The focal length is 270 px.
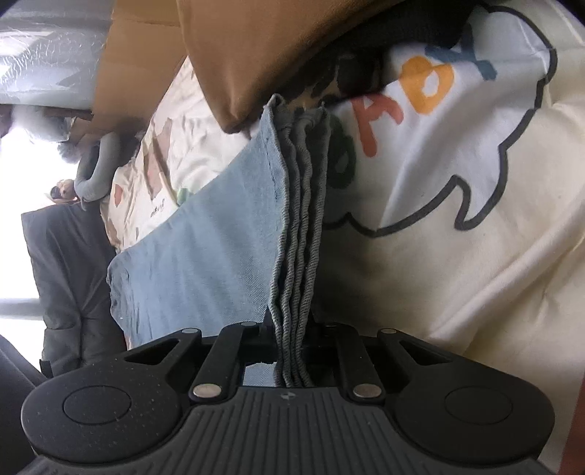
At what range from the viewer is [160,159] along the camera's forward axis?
18.29 inches

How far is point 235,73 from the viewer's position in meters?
0.157

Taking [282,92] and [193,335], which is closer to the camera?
[193,335]

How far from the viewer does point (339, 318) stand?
0.469ft

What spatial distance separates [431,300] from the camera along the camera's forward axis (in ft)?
0.340

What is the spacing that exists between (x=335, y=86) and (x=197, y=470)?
167mm

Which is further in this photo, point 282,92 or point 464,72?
point 282,92

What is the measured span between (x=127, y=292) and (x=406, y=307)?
75.7 centimetres

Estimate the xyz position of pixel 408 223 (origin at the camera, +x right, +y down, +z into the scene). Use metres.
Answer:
(0.055, -0.011, 0.114)

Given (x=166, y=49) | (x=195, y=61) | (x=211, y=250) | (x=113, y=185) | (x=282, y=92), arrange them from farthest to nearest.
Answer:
(x=113, y=185) > (x=166, y=49) > (x=211, y=250) > (x=195, y=61) > (x=282, y=92)

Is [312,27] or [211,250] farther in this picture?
[211,250]

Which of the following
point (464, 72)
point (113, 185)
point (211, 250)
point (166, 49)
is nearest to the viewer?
point (464, 72)

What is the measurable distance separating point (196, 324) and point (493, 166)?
0.990 feet

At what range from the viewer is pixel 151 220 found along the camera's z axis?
19.46 inches

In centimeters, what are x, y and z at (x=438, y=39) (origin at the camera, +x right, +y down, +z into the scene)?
(6.9, -9.5, 8.1)

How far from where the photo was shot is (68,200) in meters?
0.844

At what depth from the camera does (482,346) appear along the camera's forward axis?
0.255 feet

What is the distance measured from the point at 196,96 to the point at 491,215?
0.401 metres

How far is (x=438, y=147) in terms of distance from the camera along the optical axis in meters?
0.097

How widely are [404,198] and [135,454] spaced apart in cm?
12.9

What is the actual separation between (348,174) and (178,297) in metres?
0.281

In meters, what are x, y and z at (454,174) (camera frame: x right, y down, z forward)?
(0.071, -0.031, 0.097)

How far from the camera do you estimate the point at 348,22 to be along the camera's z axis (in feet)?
0.296
